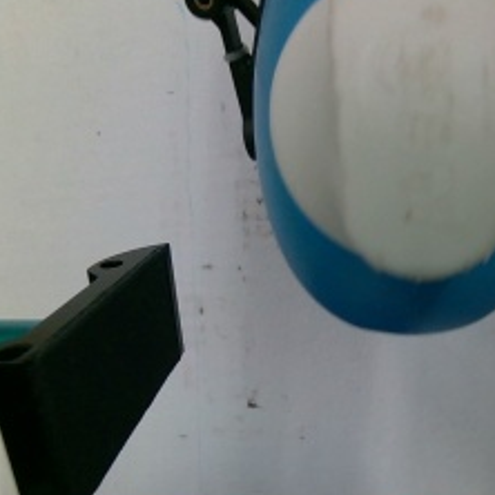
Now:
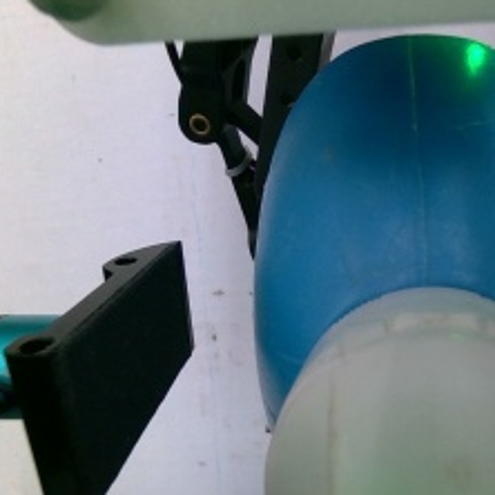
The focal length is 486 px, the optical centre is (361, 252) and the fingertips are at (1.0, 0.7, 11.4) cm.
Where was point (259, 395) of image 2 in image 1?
[242, 370]
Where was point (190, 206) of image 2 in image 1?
[184, 181]
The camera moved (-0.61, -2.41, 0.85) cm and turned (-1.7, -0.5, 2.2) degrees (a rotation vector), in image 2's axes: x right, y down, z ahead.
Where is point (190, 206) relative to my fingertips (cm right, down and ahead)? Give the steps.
In image 1: (184, 181)
Lens distortion: small
With the camera's turn undone = (184, 181) rotated by (1.7, 0.5, -2.2) degrees = (185, 173)
Shift in y = 173 - 206 = -33 px
Pixels from centre = 173 - 252 = -79 px
Depth = (focal length × move down - pixels from centre × move ahead) / shift = (486 × (-2.41) - (-79) × 0.85) / (-33) = (-1171.26 - (-67.15)) / (-33) = -1104.11 / (-33) = 33.5 cm
Right of the camera = (x - centre x) × depth / focal length = (190 - 361) × 33.5 / 486 = -11.8 cm
Down from the camera = (y - centre y) × depth / focal length = (206 - 252) × 33.5 / 486 = -3.2 cm
From the fingertips = (right, down, depth) - fingertips = (-11.8, -3.2, 33.5) - (1.0, 0.7, 11.4) = (-12.8, -3.9, 22.1) cm
Between the fingers? no
